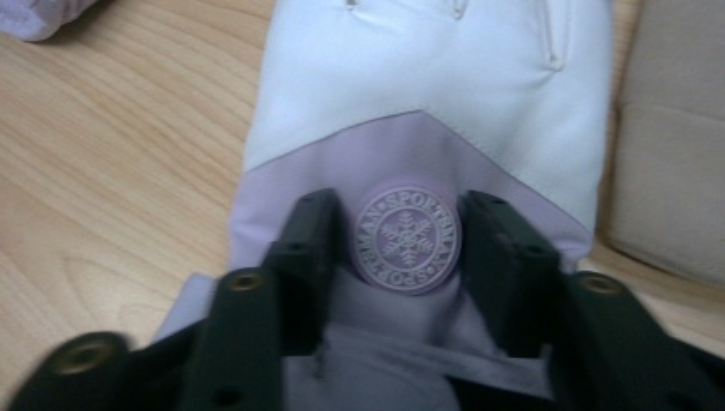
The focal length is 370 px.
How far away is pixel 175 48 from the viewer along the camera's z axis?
6.63 inches

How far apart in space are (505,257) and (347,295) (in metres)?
0.039

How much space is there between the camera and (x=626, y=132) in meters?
0.125

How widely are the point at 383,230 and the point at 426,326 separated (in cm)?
2.6

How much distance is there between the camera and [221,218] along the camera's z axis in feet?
0.439

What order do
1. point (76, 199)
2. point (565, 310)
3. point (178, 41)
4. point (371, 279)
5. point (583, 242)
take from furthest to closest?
point (178, 41) > point (76, 199) > point (583, 242) > point (371, 279) > point (565, 310)

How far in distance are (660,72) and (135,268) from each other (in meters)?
0.197

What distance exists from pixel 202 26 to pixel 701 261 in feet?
0.685

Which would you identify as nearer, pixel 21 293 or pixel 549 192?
pixel 549 192

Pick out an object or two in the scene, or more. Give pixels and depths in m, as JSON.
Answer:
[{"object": "tan glove", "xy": [667, 154], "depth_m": 0.118}, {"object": "round snowflake badge", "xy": [407, 237], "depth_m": 0.088}]

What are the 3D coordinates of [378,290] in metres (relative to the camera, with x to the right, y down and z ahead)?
(0.004, 0.021, 0.091)

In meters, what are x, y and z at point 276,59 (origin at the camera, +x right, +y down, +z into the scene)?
(-0.022, -0.038, 0.097)

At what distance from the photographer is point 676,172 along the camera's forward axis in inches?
4.55

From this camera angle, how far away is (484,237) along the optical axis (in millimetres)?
81

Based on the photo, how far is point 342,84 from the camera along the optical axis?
0.295 feet

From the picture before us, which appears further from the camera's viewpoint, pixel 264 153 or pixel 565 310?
pixel 264 153

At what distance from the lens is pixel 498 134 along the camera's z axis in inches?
4.29

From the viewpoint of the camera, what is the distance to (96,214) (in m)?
0.139
